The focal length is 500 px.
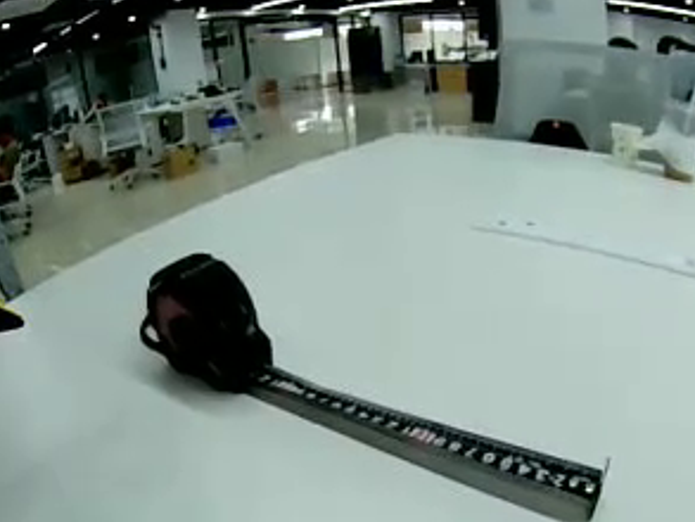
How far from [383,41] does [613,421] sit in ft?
18.370

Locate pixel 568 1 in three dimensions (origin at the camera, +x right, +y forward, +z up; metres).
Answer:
(2.237, 4.376, 2.793)

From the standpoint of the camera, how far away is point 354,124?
476.7 centimetres

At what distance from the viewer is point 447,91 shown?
18.075 feet

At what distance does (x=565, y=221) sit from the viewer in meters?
0.583

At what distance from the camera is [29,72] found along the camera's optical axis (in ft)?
15.584

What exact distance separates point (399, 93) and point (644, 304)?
17.631 ft

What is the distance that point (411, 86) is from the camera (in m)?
5.427

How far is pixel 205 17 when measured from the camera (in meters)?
5.152

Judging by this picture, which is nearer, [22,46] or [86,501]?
[86,501]

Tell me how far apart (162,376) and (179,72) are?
562.8cm

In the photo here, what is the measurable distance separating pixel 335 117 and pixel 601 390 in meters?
4.896

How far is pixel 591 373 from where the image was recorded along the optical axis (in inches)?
12.13

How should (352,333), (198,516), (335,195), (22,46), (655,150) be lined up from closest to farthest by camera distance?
(198,516), (352,333), (335,195), (655,150), (22,46)

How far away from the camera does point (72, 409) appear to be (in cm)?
32.3

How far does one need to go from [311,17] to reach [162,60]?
67.75 inches

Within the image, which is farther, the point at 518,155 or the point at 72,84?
the point at 72,84

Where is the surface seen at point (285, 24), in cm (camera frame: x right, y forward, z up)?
(-67.8, 523.8, 270.5)

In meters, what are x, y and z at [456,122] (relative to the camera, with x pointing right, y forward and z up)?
(1.162, 5.217, 1.525)

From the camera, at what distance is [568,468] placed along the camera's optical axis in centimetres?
22.0

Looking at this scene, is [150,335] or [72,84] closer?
[150,335]

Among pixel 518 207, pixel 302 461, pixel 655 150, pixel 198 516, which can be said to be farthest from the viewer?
pixel 655 150

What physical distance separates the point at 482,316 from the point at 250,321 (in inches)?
7.16
